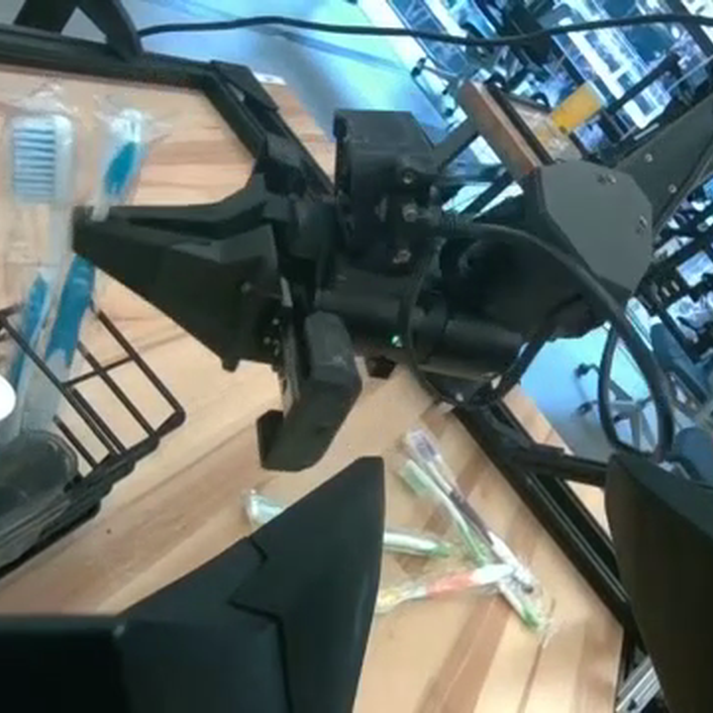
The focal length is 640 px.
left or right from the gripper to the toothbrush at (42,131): Left
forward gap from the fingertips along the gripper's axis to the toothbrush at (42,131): 105 millimeters
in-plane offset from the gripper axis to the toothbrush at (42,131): Left by 131 millimeters, up by 55 millimeters
